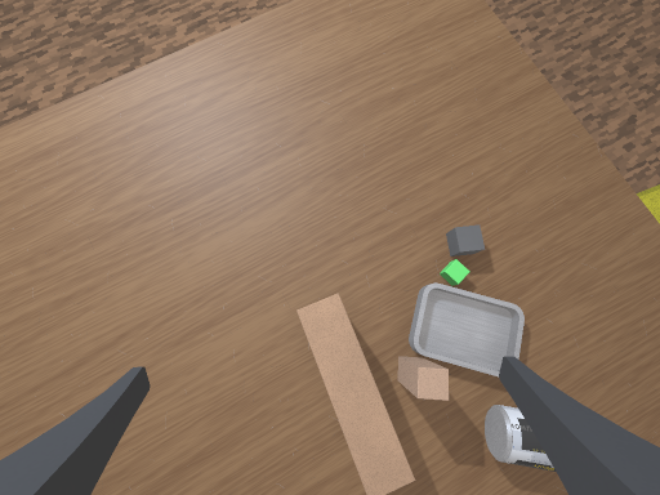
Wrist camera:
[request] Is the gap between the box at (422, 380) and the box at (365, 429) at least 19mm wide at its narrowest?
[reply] yes
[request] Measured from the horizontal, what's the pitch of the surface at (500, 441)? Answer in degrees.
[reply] 89
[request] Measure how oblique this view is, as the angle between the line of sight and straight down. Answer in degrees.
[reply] 12
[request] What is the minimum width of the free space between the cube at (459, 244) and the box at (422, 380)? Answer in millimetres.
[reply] 179
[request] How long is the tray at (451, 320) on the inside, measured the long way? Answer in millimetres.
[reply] 149
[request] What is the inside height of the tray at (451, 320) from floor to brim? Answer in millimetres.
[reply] 22
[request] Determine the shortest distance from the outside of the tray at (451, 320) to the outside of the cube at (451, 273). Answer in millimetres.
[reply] 7
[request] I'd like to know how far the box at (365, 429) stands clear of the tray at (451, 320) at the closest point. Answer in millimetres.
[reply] 84
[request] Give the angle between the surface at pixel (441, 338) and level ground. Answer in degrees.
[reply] 0
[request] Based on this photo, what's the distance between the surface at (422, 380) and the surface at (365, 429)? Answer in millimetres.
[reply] 93
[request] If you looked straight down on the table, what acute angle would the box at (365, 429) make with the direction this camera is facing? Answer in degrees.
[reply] 25
